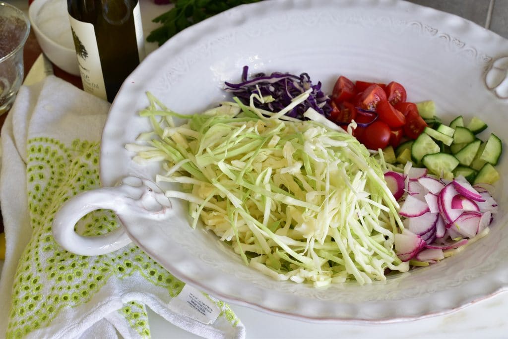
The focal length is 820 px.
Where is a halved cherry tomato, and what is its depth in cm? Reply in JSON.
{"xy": [390, 114], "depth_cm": 68.2}
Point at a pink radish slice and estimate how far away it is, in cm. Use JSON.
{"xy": [448, 245], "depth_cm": 59.4}
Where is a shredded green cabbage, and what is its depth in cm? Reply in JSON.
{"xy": [278, 191], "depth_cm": 58.7}
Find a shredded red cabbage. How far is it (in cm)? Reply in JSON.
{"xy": [281, 92], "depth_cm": 68.7}
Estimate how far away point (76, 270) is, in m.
0.57
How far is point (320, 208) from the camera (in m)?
0.56
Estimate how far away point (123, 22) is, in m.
0.69
